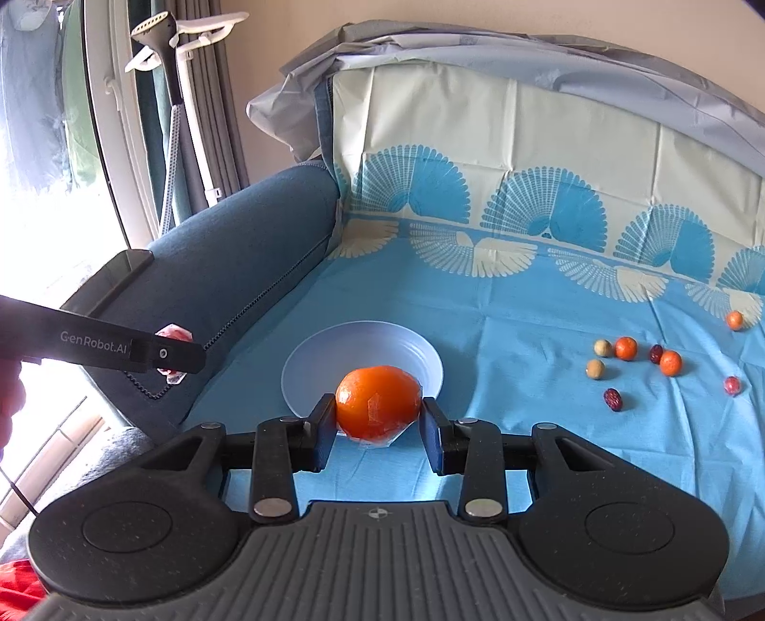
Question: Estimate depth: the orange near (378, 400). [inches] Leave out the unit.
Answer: 5.0

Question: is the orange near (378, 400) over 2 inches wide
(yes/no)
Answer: no

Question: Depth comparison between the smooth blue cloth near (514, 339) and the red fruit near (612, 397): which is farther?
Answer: smooth blue cloth

